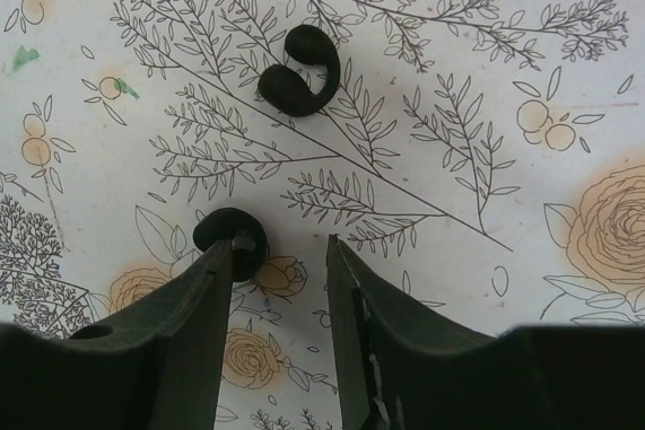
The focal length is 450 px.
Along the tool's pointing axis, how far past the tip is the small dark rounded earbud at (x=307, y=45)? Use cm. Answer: 3.7
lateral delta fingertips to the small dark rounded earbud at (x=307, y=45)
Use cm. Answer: right 0.8
